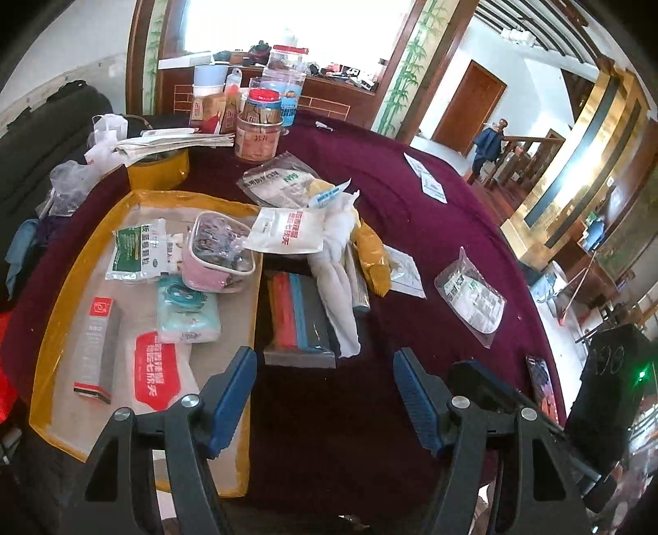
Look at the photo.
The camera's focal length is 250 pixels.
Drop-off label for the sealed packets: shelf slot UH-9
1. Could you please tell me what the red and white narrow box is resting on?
On the yellow-rimmed tray
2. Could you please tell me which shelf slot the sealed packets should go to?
The sealed packets should go to shelf slot UH-9.
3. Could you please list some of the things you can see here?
There are plastic packets, jars, a yellow-rimmed tray, a white cloth, a covered table, a staircase railing and a person in the background.
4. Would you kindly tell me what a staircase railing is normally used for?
It gives people something to hold and keeps them from falling off the stairs.
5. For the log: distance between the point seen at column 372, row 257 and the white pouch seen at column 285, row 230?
Somewhere around 9.8 centimeters.
